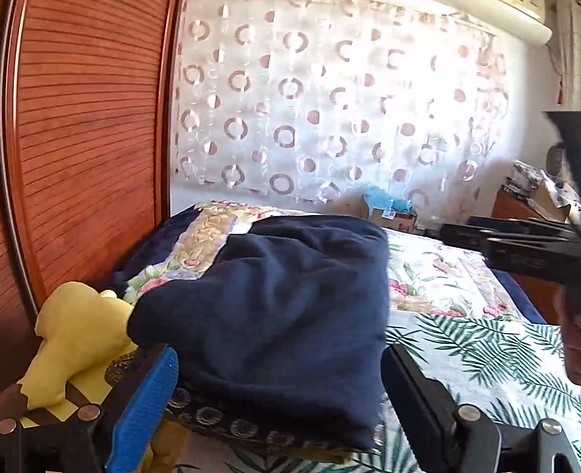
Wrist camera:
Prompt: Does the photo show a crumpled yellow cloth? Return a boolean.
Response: true

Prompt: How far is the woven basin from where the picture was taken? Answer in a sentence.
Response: I don't see any woven basin in this image.

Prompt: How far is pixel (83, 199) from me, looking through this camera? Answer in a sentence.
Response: The depth at pixel (83, 199) is 66.2 centimetres.

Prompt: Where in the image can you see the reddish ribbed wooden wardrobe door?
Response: (81, 129)

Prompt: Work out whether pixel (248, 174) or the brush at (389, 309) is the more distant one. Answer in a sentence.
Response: There isn't a brush in this view.

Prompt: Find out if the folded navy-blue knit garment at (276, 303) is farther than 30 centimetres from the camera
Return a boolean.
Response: false

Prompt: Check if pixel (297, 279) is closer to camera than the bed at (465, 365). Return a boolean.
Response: true

